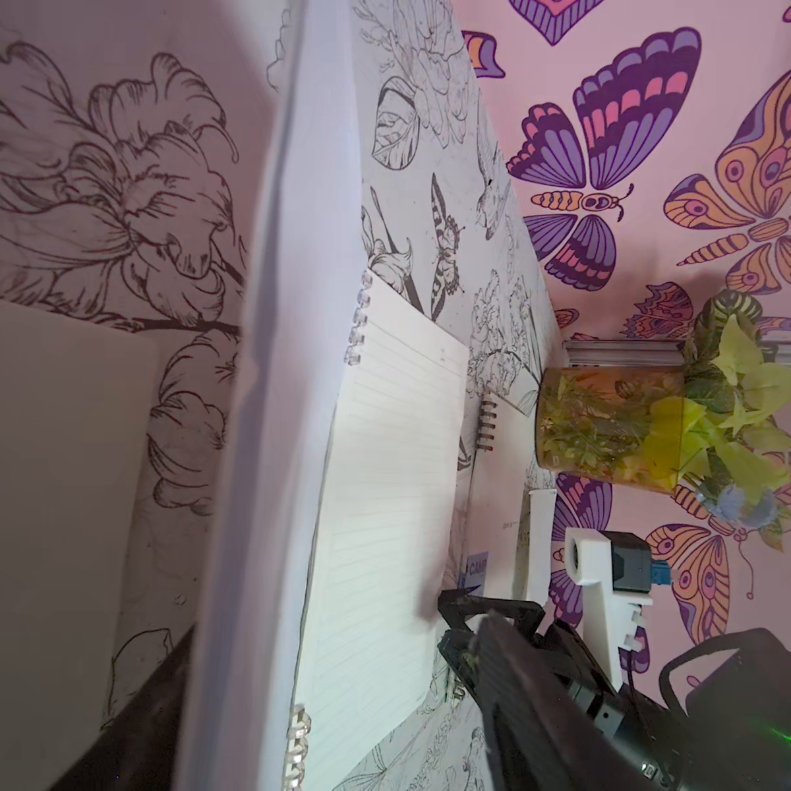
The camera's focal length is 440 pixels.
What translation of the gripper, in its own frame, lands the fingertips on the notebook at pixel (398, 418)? 1.0 inches to the right, 2.0 inches down and 6.7 inches forward
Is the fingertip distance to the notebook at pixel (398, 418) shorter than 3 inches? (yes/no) No
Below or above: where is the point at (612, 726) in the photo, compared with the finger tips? Below
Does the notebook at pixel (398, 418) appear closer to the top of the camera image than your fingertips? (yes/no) Yes
